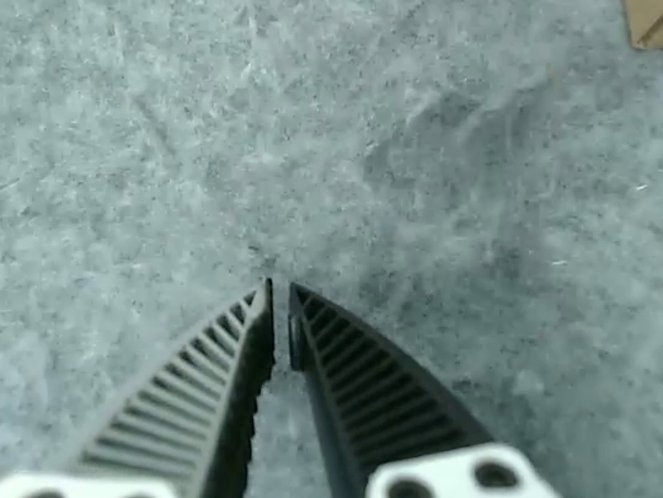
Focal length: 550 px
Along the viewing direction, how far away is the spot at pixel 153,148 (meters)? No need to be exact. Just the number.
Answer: 0.16
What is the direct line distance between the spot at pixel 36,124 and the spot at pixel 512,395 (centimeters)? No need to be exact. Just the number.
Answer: 15
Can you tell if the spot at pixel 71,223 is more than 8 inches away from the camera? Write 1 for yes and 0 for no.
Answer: 0
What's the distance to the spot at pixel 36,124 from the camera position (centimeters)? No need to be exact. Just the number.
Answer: 16
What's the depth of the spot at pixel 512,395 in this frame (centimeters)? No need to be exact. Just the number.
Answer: 14
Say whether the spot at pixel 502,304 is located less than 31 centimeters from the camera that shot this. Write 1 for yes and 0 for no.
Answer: 1
